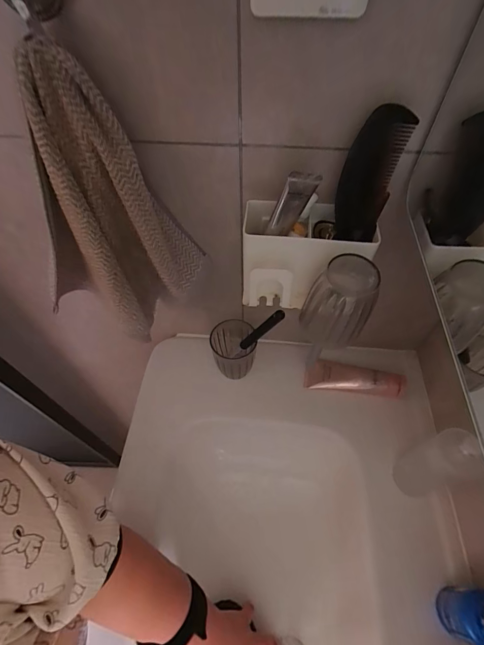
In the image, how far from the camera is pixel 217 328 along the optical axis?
0.538 m

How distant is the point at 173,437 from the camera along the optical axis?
0.541 metres

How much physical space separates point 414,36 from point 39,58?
0.961 feet

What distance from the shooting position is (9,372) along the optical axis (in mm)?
648

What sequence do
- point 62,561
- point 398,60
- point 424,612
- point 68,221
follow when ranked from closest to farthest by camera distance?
1. point 62,561
2. point 398,60
3. point 68,221
4. point 424,612

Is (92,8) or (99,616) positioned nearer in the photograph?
(92,8)

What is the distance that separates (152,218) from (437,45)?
29.7 cm

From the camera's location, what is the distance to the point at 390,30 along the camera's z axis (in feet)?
0.851

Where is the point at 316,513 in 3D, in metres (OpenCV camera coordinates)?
(0.119, 0.303, 0.531)

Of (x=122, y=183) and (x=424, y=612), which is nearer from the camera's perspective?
(x=122, y=183)

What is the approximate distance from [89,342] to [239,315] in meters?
0.335

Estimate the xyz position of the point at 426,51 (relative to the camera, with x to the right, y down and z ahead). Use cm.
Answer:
(15.5, -22.8, 28.1)

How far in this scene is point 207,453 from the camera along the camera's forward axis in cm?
54.4

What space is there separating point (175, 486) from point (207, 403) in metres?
0.138

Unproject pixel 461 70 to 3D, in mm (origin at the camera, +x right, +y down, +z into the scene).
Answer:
(177, -203, 270)

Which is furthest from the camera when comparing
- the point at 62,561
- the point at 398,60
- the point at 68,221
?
the point at 68,221

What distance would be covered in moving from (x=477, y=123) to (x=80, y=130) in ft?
1.122

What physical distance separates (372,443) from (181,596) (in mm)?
338

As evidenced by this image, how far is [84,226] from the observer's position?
34.0 centimetres

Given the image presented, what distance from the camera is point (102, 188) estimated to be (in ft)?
1.092

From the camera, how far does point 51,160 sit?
29.6 cm

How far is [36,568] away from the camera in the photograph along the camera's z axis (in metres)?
0.241

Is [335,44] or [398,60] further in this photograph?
[398,60]
